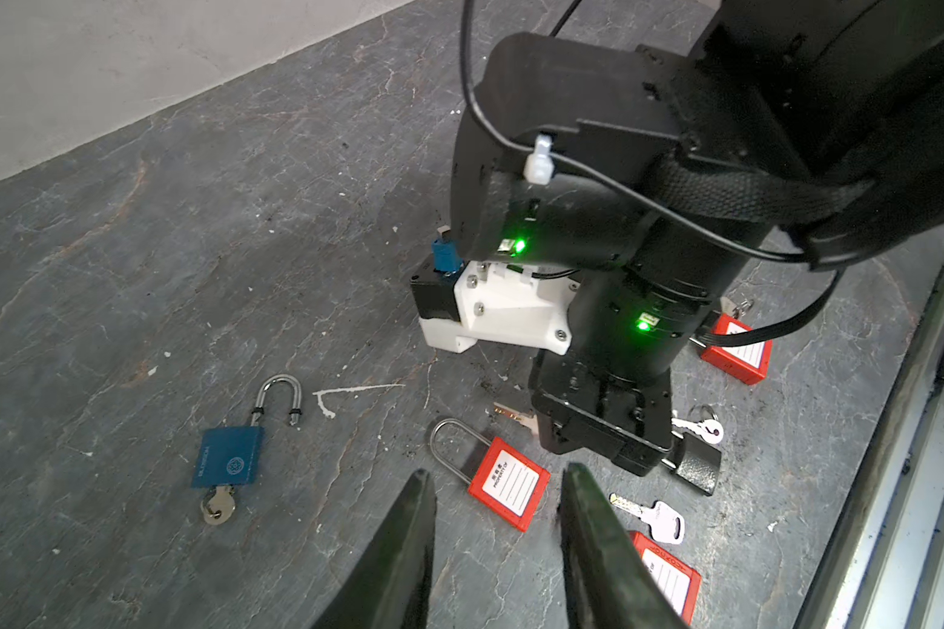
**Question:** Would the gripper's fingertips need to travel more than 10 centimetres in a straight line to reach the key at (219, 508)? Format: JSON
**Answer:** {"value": true}

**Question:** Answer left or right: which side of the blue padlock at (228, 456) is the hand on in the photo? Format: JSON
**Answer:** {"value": "right"}

